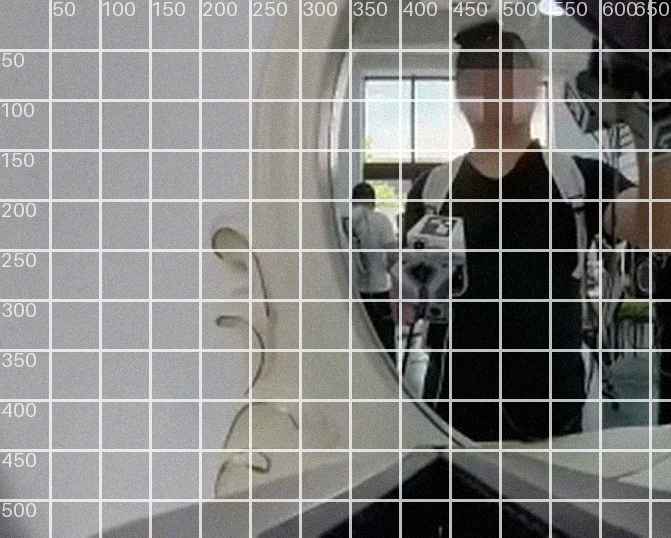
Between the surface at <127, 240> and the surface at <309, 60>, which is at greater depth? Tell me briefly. The surface at <127, 240>, it's more distant.
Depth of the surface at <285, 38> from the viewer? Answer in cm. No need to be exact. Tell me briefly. 25 cm from the camera.
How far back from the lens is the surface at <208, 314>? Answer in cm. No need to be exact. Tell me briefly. 29 cm.
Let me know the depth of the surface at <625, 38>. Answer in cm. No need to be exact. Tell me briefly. It's about 21 cm away.
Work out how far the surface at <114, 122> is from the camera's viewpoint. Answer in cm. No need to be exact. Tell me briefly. The camera is 30 cm from the surface at <114, 122>.
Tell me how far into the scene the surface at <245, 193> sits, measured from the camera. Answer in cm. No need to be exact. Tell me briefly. Approximately 27 cm.
